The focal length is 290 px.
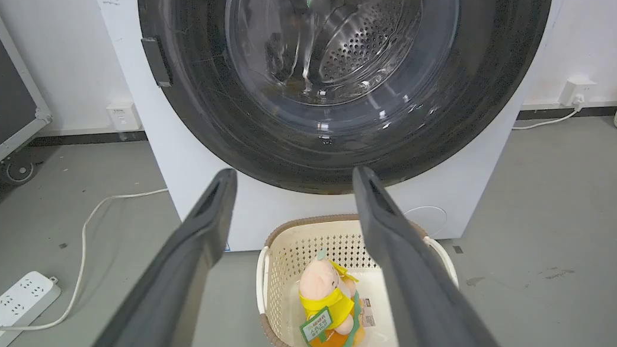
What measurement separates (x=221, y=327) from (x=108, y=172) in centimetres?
71.7

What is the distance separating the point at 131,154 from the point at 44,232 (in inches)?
14.44

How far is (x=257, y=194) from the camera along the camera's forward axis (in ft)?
1.788

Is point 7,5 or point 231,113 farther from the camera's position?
point 7,5

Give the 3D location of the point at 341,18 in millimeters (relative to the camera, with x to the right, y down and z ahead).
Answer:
(46, -223, 405)

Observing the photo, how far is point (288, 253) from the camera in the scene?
57.8 cm

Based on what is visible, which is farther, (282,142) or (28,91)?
(28,91)

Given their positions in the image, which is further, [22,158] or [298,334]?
[22,158]

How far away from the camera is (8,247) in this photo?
0.730m

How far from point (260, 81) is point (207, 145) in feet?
0.416

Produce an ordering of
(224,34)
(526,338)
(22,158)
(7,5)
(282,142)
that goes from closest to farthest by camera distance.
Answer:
1. (224,34)
2. (282,142)
3. (526,338)
4. (7,5)
5. (22,158)

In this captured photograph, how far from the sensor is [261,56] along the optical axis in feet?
1.362

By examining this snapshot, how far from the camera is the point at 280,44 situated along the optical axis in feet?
1.359

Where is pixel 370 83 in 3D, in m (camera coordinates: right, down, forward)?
(0.100, -0.146, 0.466)

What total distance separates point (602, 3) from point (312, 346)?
129.7 centimetres

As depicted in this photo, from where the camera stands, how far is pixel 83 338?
0.550 m

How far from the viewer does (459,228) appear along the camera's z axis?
0.651 metres

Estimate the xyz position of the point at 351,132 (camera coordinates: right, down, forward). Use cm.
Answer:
(7.0, -6.6, 47.3)

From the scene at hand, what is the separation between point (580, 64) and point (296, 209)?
1.169 m

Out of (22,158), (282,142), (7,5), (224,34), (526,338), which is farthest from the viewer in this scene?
(22,158)

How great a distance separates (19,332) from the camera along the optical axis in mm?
558

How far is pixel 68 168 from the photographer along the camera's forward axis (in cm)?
99.0

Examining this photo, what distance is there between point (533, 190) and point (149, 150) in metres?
1.265
